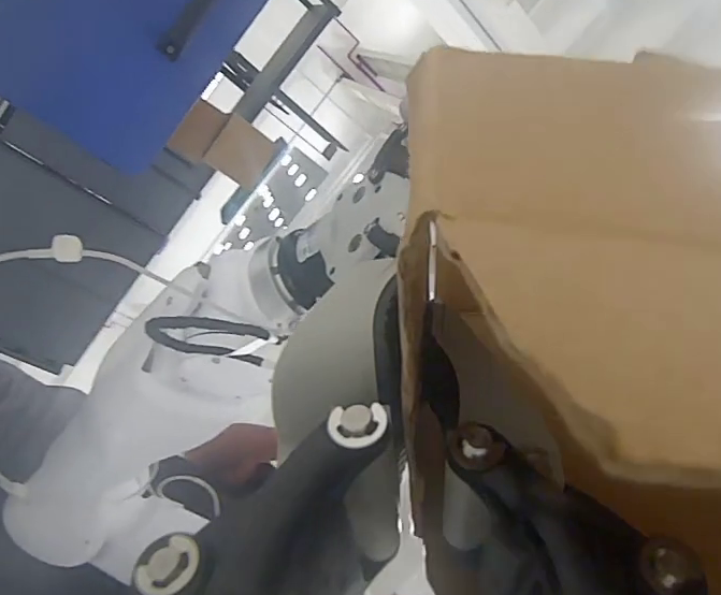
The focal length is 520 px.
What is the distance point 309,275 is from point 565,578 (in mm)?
272

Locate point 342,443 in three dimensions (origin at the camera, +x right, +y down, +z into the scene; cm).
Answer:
(-0.3, 2.5, 8.8)

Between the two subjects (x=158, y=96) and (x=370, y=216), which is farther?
(x=158, y=96)

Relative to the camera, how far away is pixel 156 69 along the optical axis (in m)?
0.569

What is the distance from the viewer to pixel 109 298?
14.449 ft

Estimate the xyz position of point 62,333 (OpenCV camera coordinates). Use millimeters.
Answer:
(-2380, 291, 4355)

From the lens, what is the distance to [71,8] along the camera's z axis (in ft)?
1.662

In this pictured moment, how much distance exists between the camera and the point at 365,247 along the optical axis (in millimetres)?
299

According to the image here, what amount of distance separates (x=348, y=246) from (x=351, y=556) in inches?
8.99

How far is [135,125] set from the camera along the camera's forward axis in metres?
0.595

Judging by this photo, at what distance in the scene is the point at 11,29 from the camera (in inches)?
19.44

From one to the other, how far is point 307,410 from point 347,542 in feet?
0.105

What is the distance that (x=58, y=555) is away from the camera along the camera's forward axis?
22.11 inches

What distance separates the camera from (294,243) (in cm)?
34.1

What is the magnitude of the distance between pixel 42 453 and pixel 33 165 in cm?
402.7

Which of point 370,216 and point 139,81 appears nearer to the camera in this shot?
point 370,216

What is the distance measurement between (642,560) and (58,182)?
469.0cm

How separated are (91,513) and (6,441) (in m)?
0.215

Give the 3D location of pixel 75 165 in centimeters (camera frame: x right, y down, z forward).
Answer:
(-209.7, -97.0, 402.6)

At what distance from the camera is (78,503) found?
0.518 meters
